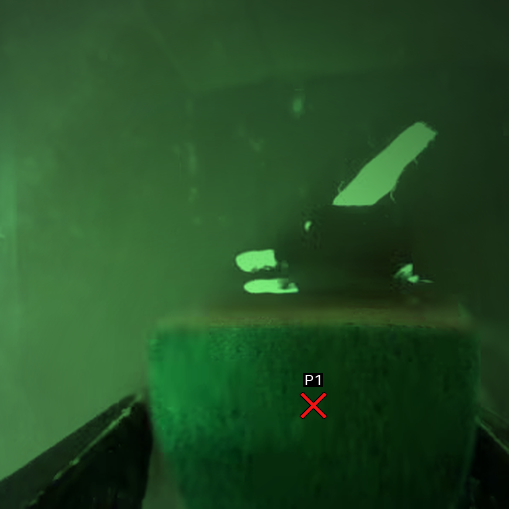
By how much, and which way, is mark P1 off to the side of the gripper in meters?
0.003 metres to the right, roughly.
